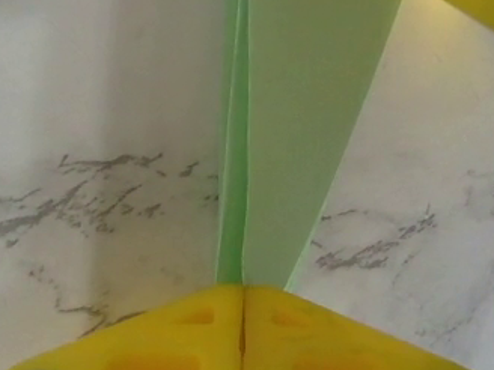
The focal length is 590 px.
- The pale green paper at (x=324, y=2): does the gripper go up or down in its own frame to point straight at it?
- To aim directly at the pale green paper at (x=324, y=2), the end effector must shift, in its own frame, up.
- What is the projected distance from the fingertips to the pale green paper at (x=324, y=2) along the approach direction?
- The forward offset of the pale green paper at (x=324, y=2) from the gripper's fingertips along the tool axis is 3.1 cm.
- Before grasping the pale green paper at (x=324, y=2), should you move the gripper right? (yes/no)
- Yes.
